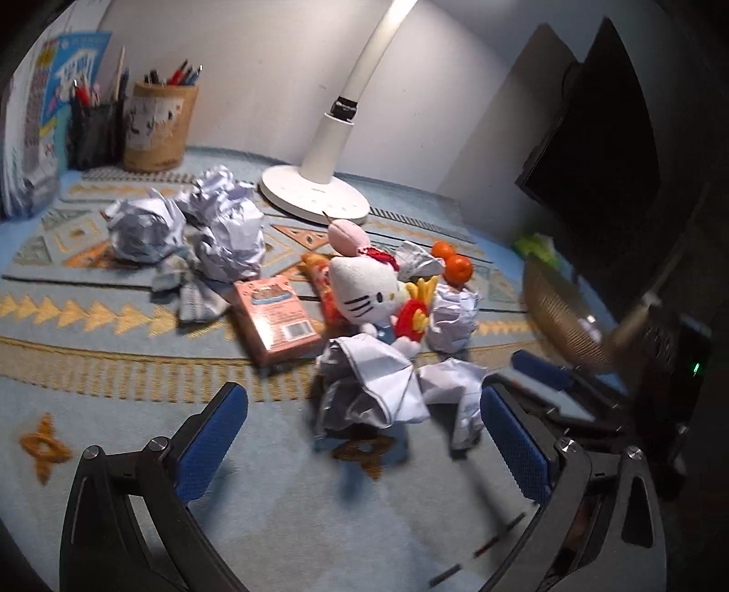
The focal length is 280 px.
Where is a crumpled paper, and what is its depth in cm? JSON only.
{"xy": [369, 387], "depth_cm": 13.1}
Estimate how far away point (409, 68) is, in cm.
33.7
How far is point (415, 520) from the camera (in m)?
0.130
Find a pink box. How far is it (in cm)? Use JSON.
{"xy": [276, 319], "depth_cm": 17.3}
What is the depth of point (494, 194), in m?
0.589
